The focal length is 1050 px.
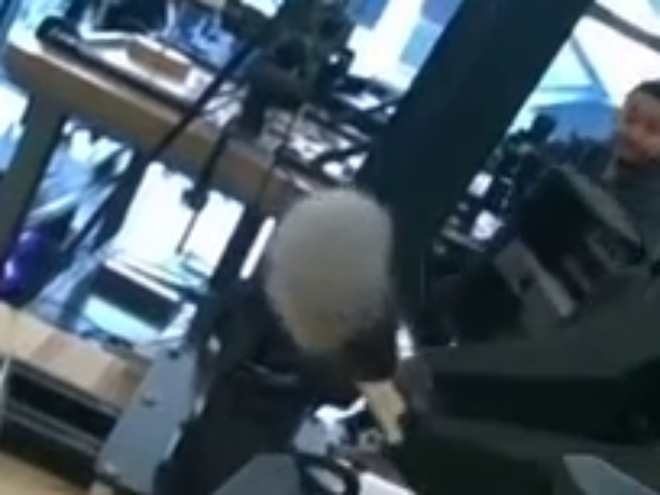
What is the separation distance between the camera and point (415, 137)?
490 millimetres

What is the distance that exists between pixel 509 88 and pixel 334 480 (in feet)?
0.846

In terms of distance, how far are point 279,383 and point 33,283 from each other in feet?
6.392

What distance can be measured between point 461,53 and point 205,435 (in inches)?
9.18

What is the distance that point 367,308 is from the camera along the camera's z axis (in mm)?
180

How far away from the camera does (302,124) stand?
6.303 ft

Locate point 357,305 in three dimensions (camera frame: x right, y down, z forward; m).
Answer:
(0.005, 0.010, 0.180)

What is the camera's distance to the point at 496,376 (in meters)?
0.215

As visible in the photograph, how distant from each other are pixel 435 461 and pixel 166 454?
390mm

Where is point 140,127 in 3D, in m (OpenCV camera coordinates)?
(-0.312, -0.194, 1.756)

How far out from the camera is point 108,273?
9.037 feet

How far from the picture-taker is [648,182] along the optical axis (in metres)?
2.667

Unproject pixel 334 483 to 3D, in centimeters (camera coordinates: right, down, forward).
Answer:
(0.3, 13.9, 60.8)

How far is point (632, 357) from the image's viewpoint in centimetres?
22.4

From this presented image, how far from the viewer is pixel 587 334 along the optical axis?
0.228 m

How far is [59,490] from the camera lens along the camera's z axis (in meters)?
0.526
